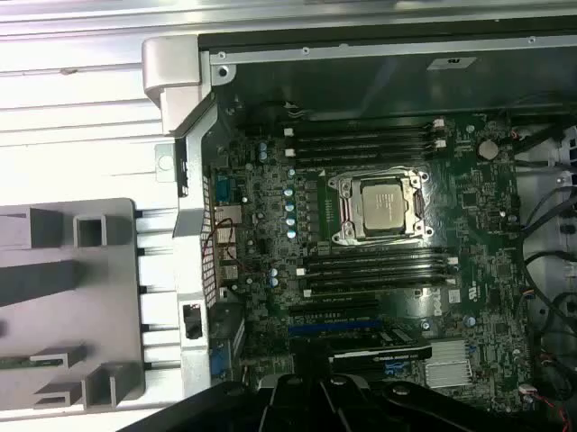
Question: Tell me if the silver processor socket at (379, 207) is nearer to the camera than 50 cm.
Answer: yes

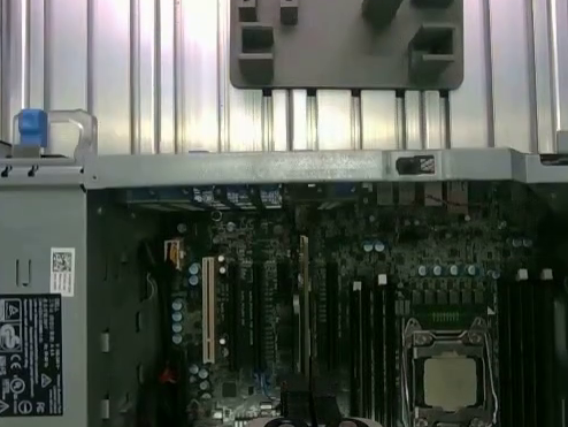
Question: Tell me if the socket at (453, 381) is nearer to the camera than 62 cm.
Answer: yes

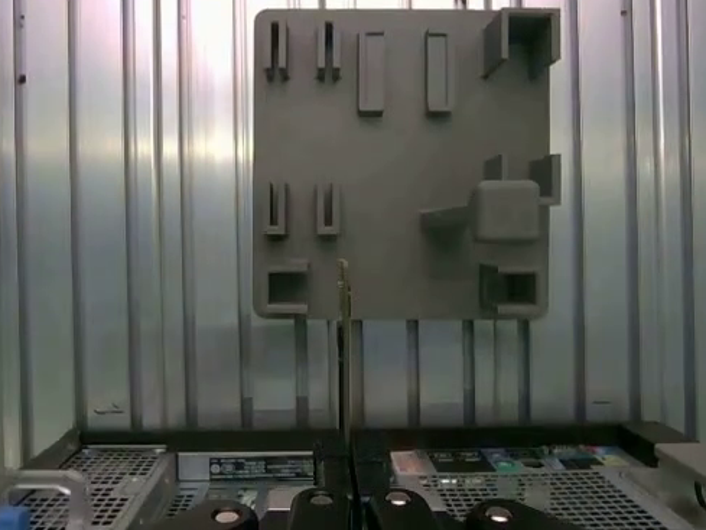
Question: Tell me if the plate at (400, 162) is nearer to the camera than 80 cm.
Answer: yes

